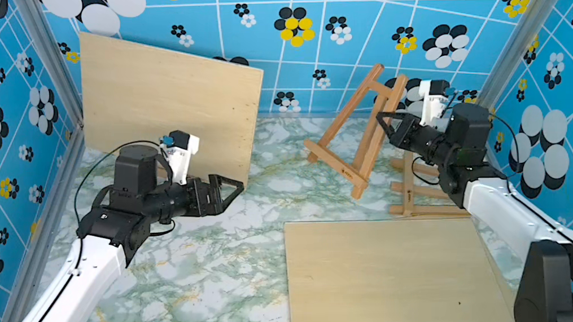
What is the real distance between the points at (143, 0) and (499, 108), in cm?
100.3
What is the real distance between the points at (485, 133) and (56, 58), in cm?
100.0
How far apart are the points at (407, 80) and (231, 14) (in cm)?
45.5
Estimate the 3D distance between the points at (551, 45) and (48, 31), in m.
1.204
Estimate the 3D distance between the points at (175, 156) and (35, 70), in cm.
57.4
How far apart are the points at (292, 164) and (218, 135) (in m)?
0.264
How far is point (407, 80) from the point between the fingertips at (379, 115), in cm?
8.9
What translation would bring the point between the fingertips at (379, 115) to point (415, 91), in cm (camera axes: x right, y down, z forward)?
4.8, -4.2, -7.3
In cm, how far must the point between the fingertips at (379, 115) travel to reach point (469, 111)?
20.5
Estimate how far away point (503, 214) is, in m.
0.575
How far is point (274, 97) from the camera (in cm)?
123.2
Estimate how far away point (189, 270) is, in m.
0.930
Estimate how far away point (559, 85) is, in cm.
95.4
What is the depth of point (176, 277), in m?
0.926
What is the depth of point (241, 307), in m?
0.881
